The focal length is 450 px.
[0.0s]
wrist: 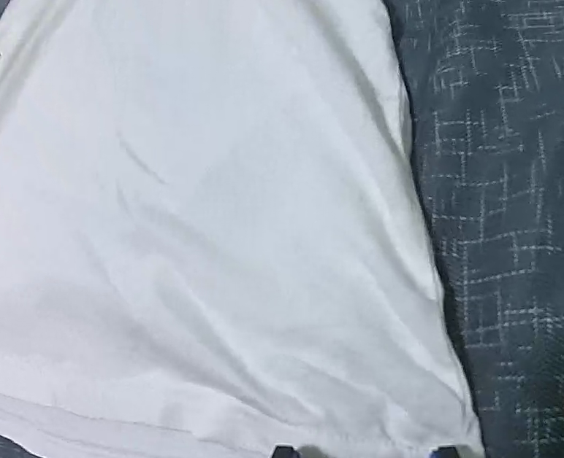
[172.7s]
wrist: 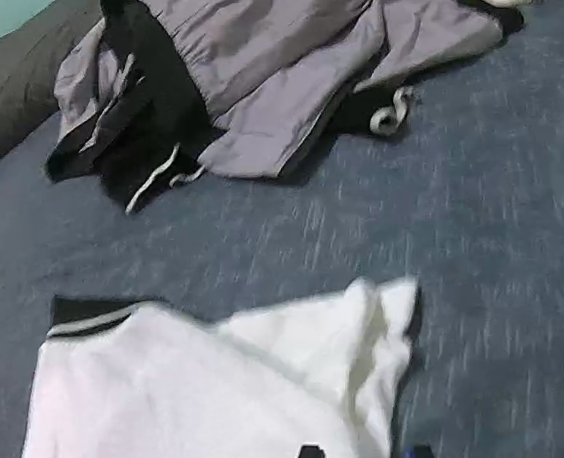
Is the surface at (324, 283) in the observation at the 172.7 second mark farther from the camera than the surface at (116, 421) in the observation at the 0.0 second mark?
Yes.

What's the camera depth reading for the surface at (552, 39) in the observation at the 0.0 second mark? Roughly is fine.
Around 138 mm.

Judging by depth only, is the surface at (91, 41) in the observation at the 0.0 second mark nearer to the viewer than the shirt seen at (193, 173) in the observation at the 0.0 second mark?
No.

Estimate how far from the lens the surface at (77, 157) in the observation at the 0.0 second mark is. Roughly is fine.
Around 249 mm.

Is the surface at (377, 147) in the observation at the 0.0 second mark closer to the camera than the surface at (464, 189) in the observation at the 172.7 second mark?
Yes.

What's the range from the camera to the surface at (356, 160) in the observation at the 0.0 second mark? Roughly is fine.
Around 151 mm.

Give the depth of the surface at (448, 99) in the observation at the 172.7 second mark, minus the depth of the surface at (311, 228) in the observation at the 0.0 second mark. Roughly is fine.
143 mm.

